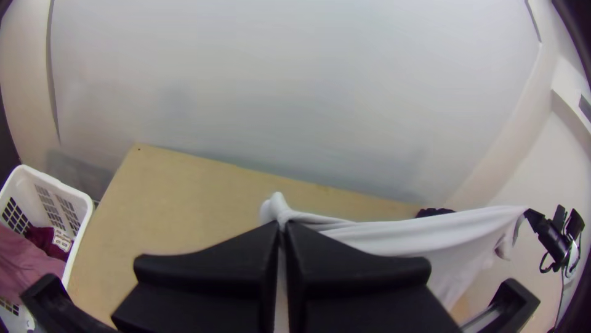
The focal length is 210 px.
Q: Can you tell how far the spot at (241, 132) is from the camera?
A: Estimated at 55.0 centimeters.
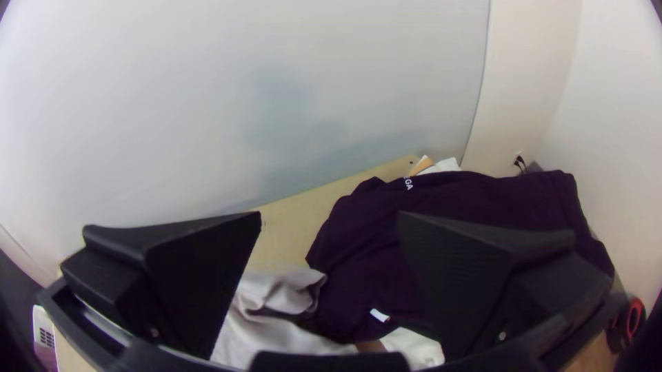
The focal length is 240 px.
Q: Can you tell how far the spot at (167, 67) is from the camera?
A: Estimated at 26.3 centimeters.
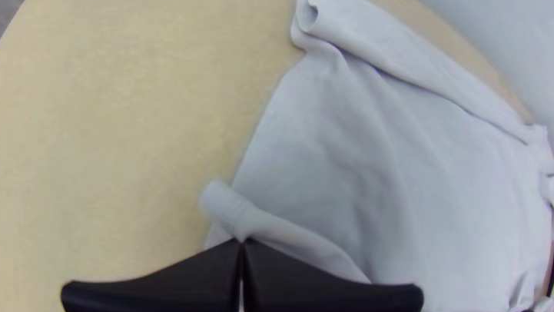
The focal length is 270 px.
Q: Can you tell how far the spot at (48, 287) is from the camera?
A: Estimated at 12.2 centimeters.
